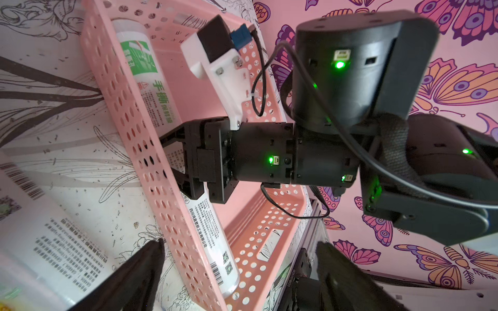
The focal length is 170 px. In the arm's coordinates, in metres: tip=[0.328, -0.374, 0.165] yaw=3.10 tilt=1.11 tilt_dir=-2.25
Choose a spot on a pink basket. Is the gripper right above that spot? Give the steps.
Pink basket: pixel (130, 128)
Where the gripper would land: (133, 235)
Gap right in the image ≈ -0.035 m
Gap up in the image ≈ 0.092 m
Image right, in the arm's axes = (cos(yaw), sin(yaw)) = (cos(3.10), sin(3.10)) = (-0.999, 0.042)
Image up, in the arm's axes = (-sin(yaw), cos(yaw)) = (-0.042, -0.999)
Move = gap right × image right + gap up × image up = -0.035 × (-0.999, 0.042) + 0.092 × (-0.042, -0.999) = (0.031, -0.093) m
Goal = tip + move = (0.328, -0.374) + (0.031, -0.093) = (0.359, -0.467) m
Distance to move = √(0.031² + (-0.093)²) = 0.098 m
Lined up (within 0.02 m)? 0.098 ≥ 0.02, so no
